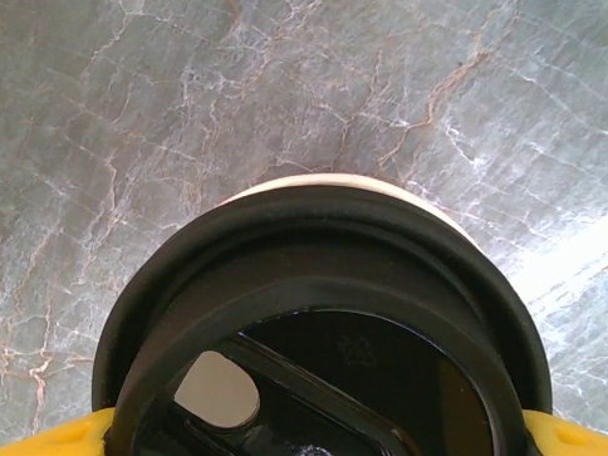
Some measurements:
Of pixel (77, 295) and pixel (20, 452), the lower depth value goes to pixel (20, 452).
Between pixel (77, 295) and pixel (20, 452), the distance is 6.1 inches.
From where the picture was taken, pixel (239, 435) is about 3.4 inches away.
